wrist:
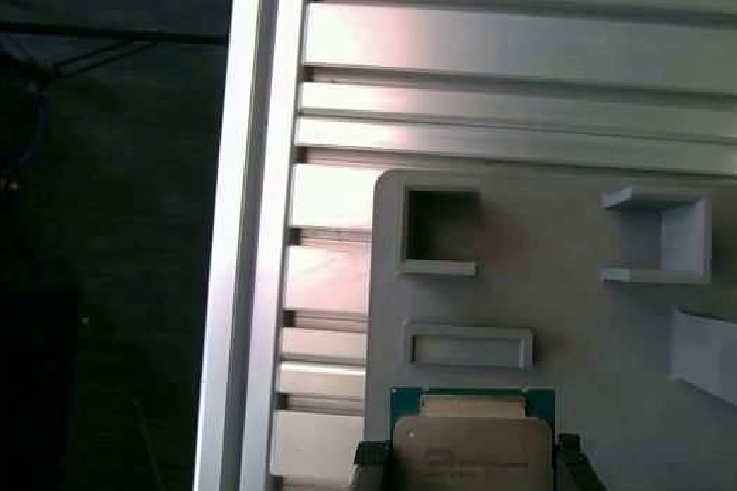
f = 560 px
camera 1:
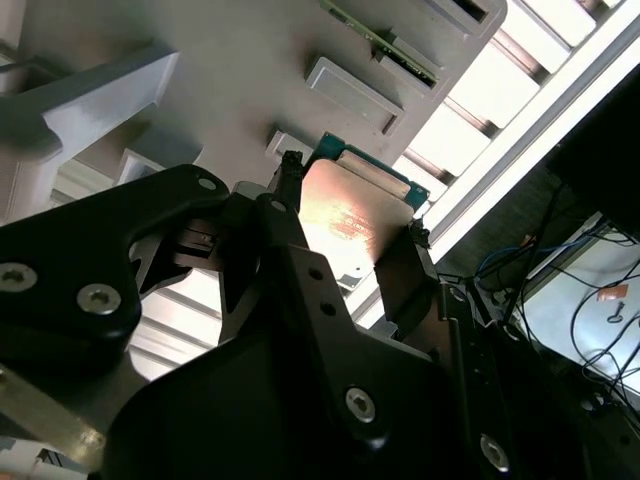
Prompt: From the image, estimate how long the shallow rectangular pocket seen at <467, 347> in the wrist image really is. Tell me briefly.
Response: 5.7 cm, roughly.

